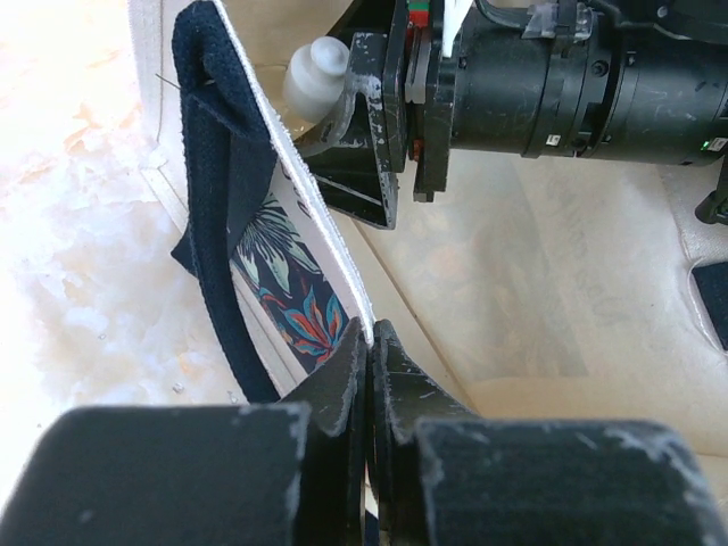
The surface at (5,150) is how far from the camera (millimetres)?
Its depth is about 301 mm.
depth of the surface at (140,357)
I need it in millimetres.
309 mm from the camera.
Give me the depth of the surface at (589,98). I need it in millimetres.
Somewhere near 162 mm.
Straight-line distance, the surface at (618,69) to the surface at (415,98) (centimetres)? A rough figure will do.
Just about 8 cm.
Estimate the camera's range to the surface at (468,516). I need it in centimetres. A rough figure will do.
About 3 cm from the camera.
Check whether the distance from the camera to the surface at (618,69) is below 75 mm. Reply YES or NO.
NO
